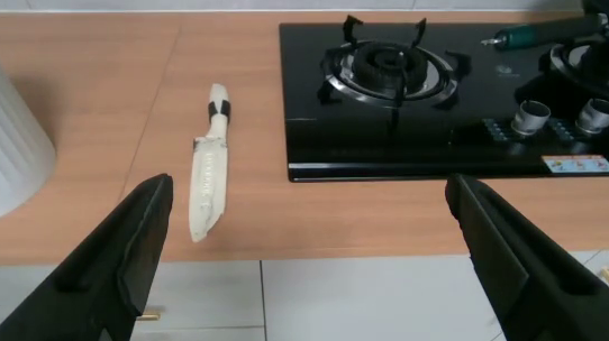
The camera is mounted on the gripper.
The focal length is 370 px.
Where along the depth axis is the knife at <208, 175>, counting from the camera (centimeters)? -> 38.9 centimeters.
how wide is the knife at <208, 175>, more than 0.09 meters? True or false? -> False.
